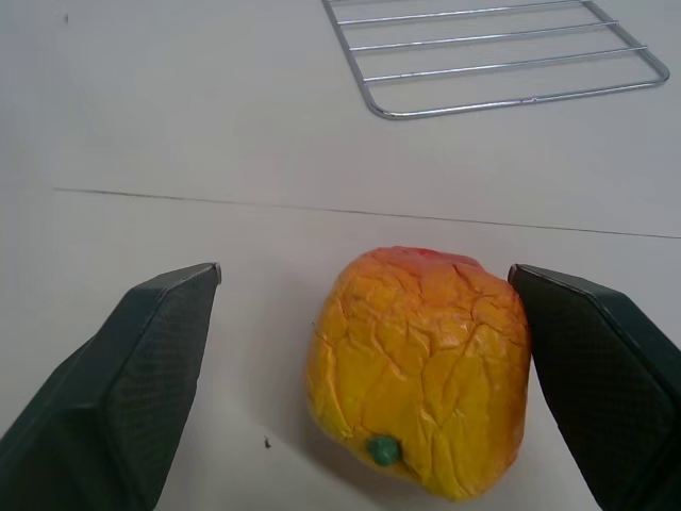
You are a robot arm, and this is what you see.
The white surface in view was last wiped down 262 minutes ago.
What depth would a depth sensor at the camera report for the spot at pixel (388, 459)? [centimeters] Leave out the unit.
Answer:
7.8
how far away is the red blush at pixel (438, 256) from the camera in this shot
[centimeters] Leave out the unit.
Answer:
9.8
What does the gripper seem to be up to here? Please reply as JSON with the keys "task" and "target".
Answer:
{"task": "grasping or releasing an object", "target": "wrinkled yellow-orange fruit-like object"}
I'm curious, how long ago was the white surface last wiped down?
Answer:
The white surface was last wiped down 262 minutes ago.
From this vantage point, how far off is the spot at pixel (284, 230)? [centimeters] Leave out the unit.
Answer:
16.0
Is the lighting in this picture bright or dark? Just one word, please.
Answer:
Bright
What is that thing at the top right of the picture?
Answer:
A metal wire rack
